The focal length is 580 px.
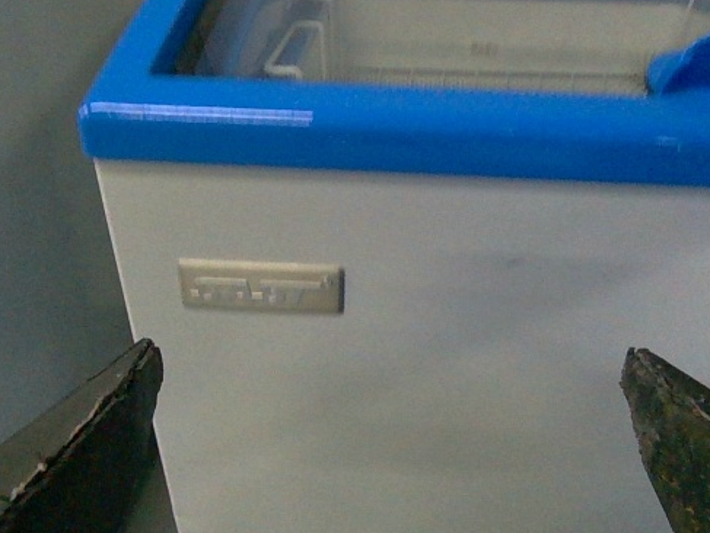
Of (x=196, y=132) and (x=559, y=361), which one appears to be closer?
(x=196, y=132)

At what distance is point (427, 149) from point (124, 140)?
0.370ft

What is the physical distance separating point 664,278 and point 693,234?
2.1 centimetres

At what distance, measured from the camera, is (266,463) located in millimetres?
316

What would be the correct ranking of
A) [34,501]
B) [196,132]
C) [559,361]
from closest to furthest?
[34,501]
[196,132]
[559,361]

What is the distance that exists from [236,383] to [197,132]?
12.9 centimetres

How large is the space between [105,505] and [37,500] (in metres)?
0.018

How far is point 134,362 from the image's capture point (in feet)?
0.293

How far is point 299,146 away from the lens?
21.0 centimetres

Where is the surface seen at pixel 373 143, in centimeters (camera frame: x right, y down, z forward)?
(0.7, -4.4, 20.8)

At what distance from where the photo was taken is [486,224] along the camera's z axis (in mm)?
233

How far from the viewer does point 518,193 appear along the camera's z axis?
8.88 inches

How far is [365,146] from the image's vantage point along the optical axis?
0.209 metres

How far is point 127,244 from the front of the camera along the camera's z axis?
0.802 feet

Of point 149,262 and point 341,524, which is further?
point 341,524

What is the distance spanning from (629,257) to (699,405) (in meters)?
0.166

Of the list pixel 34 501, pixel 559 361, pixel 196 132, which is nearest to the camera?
pixel 34 501

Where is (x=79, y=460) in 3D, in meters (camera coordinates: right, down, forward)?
(-0.035, 0.025, 0.074)

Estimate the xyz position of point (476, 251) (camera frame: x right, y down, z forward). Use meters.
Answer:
(0.049, -0.006, 0.239)

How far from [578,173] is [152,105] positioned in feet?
0.521

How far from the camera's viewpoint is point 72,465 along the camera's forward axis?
0.238 ft

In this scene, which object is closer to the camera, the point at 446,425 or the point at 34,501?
the point at 34,501

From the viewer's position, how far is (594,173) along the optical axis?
0.710 ft
